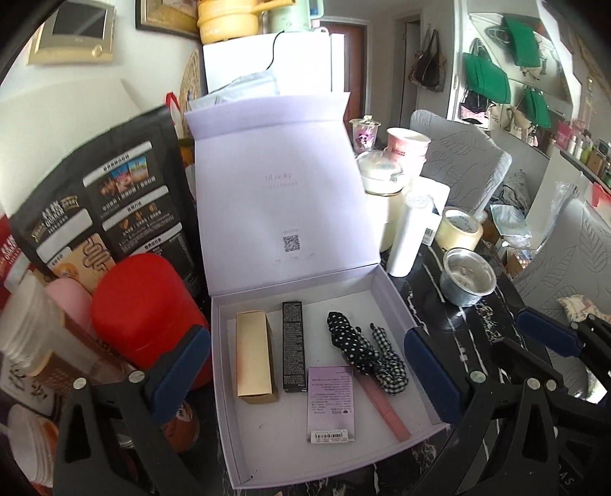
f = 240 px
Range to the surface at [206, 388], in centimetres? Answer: 23.7 cm
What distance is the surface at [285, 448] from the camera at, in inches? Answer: 7.4 in
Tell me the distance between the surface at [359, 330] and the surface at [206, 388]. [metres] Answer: 0.205 m
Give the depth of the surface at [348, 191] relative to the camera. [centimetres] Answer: 30.0 cm
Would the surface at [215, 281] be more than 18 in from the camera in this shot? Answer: no
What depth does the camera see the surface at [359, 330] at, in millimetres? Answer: 277 mm
